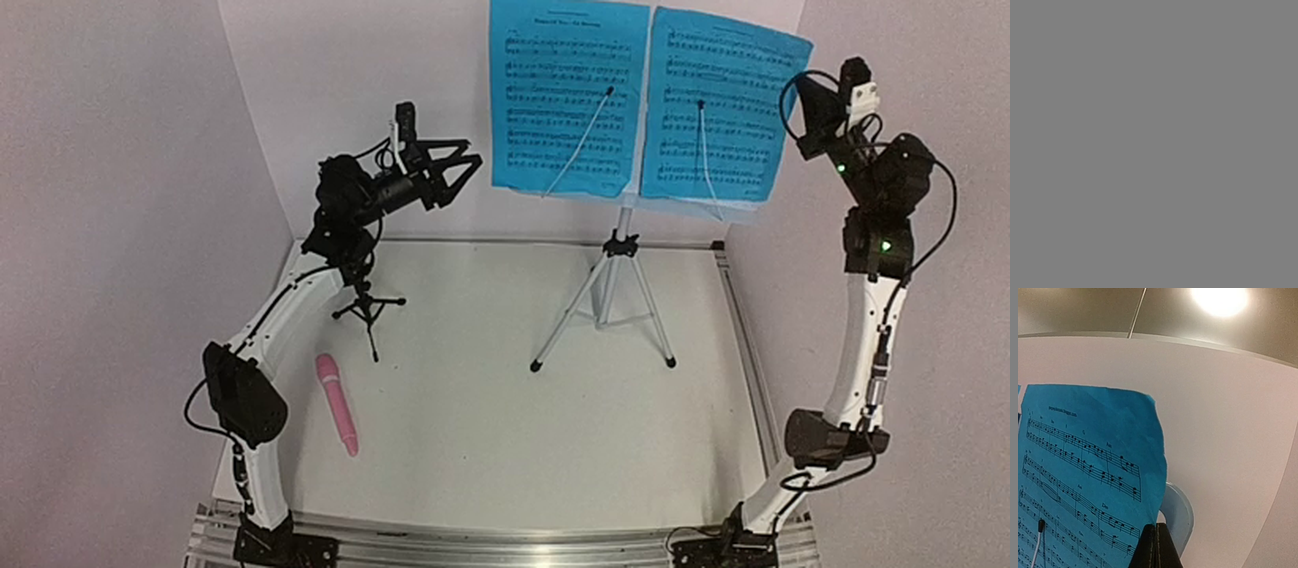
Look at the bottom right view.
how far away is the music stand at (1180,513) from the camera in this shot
122 millimetres

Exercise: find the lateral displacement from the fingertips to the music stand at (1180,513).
right: 16 millimetres

